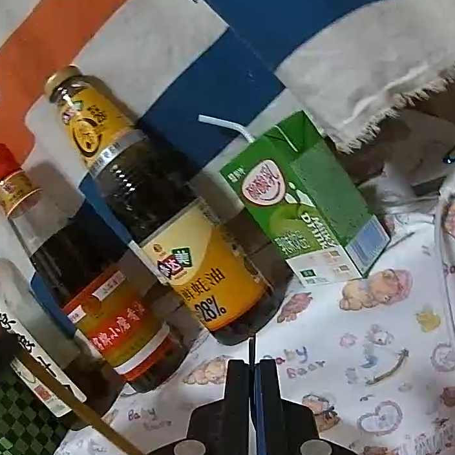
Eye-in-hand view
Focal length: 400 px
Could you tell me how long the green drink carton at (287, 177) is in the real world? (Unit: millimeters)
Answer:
106mm
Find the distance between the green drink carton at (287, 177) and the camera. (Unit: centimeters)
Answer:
23.4cm
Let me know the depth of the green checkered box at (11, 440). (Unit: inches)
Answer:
12.2in
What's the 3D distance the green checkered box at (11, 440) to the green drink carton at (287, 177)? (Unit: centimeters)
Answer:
34.7cm
